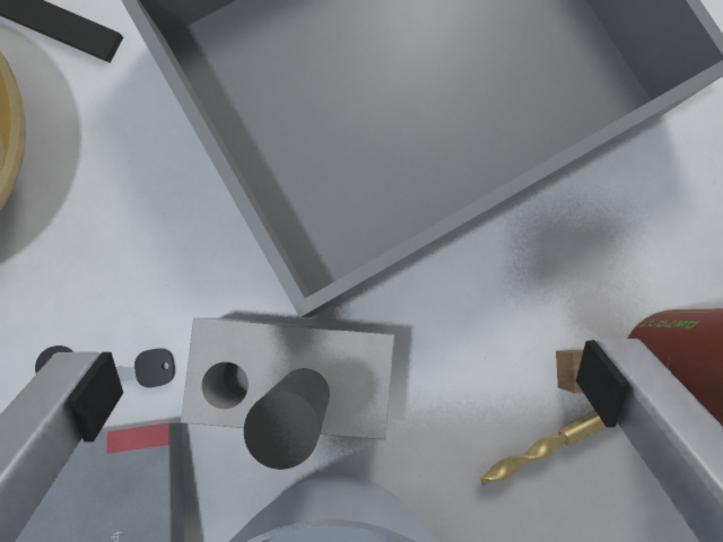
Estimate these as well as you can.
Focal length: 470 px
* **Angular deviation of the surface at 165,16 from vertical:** 0°
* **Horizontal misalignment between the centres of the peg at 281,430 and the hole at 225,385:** 4 cm
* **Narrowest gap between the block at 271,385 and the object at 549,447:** 6 cm
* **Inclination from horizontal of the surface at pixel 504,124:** 0°
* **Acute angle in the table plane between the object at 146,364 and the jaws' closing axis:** 8°
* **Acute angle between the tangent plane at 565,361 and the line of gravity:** 0°
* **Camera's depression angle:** 84°
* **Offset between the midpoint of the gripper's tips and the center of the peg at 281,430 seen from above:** 3 cm
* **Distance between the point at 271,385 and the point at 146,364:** 9 cm
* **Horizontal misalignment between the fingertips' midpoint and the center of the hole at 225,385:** 6 cm
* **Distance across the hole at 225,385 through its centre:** 2 cm
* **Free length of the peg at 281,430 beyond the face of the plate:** 7 cm
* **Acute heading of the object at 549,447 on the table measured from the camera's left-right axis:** 26°
